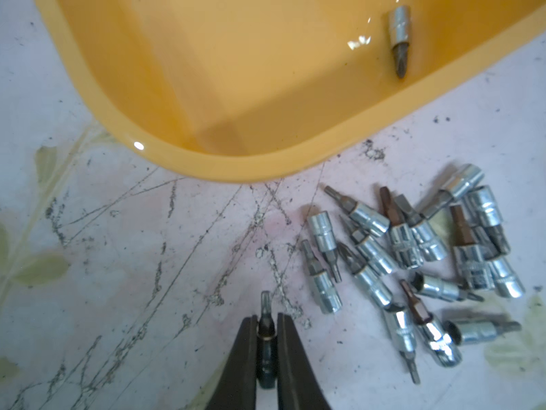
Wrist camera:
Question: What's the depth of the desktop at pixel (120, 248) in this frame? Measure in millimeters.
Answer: 119 mm

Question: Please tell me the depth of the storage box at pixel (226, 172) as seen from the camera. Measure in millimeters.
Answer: 56 mm

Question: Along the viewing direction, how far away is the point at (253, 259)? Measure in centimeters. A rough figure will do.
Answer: 12 cm

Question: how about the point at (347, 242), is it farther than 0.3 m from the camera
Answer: No

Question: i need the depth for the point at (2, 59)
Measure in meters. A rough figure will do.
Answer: 0.12 m

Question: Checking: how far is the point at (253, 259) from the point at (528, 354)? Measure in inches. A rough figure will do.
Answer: 6 in

